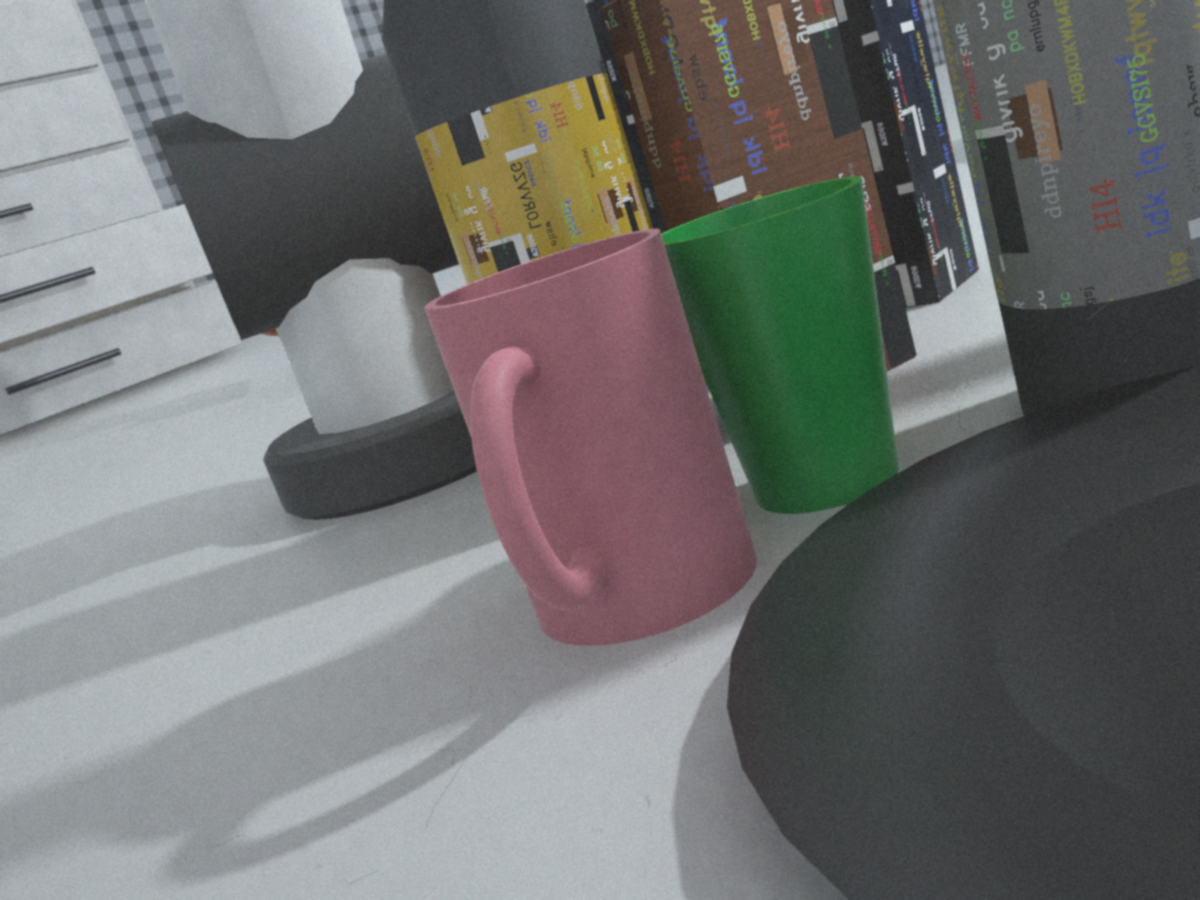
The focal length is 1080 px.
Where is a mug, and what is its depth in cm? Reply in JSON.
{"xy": [597, 440], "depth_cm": 27.9}
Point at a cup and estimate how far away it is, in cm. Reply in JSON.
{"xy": [792, 341], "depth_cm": 31.9}
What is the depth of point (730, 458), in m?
0.42
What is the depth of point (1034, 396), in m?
0.35
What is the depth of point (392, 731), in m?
0.29
